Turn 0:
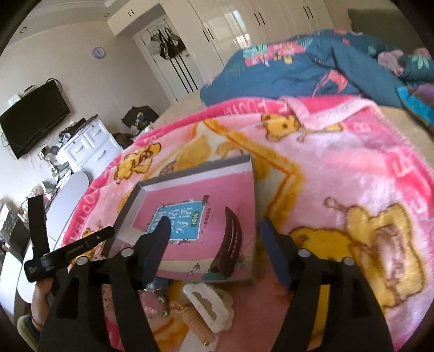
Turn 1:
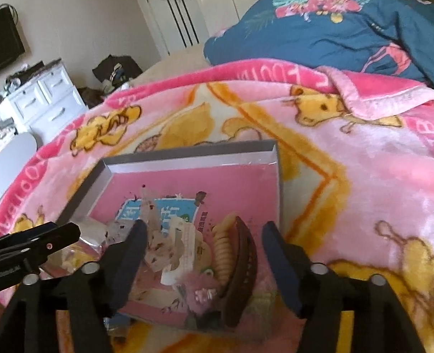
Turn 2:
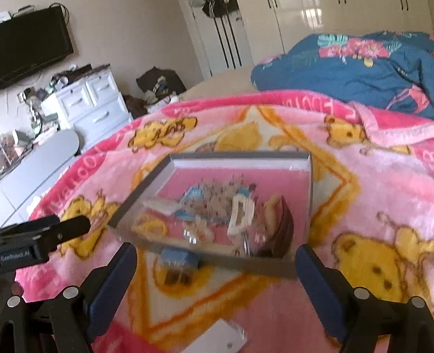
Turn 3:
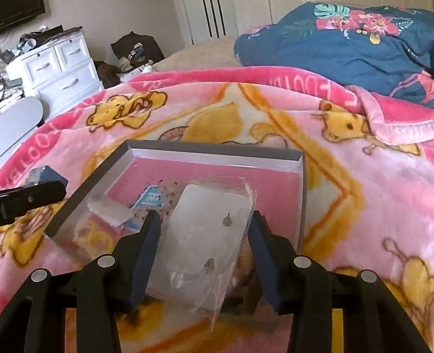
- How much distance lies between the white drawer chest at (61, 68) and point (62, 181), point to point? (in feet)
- 4.8 ft
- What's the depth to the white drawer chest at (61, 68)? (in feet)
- 3.7 ft
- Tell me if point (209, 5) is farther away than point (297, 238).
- Yes
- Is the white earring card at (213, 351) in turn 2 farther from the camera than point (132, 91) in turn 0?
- No
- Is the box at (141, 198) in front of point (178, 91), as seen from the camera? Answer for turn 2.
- Yes
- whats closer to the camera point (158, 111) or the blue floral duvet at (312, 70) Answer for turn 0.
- The blue floral duvet at (312, 70)
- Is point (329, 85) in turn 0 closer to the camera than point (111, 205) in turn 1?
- No
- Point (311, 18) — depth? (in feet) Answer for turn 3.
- 1.6 ft
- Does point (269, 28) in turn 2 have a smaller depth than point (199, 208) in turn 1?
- No
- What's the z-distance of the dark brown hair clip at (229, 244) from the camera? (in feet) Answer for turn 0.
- 0.7 ft
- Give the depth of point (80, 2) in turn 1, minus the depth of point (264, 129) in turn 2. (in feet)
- 2.9 ft
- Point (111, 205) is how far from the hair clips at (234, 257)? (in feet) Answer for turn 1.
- 0.8 ft
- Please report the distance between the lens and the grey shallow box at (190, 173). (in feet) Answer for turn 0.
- 1.2 ft
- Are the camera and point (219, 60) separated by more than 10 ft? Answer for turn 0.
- No
